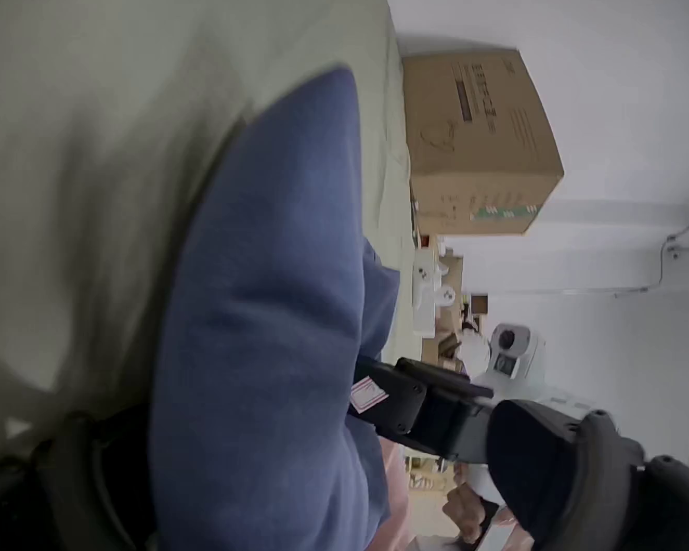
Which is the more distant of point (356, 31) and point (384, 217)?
point (384, 217)
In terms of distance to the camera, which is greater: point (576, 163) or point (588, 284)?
point (588, 284)
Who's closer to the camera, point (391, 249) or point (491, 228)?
point (391, 249)
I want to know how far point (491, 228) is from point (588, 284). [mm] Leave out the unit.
2361
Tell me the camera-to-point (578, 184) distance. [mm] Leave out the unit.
1589
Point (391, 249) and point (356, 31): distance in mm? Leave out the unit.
293
